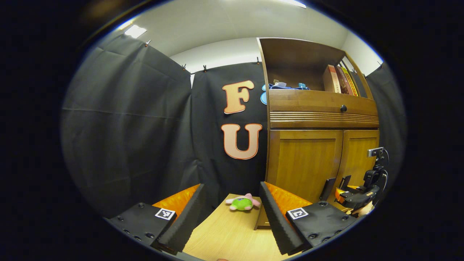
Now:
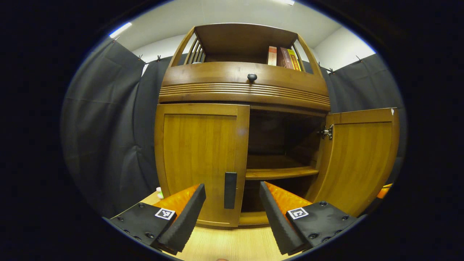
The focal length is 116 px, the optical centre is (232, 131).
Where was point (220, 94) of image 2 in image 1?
[325, 122]
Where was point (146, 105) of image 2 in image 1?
[205, 118]
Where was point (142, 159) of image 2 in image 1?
[202, 172]
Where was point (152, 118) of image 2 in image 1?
[213, 131]
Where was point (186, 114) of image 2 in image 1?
[301, 139]
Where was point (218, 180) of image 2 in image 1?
[317, 188]
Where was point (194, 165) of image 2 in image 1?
[303, 179]
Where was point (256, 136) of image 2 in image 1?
hidden
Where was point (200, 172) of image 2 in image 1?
[306, 184]
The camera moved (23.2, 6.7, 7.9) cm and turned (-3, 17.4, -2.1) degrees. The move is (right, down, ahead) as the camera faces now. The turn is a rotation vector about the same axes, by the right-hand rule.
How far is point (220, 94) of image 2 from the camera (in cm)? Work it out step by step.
In image 1: (325, 122)
Lens distortion: too large to triangulate
Depth ~ 27.9 cm
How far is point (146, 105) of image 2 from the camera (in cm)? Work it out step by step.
In image 1: (205, 118)
Lens distortion: too large to triangulate
Depth ~ 80.6 cm
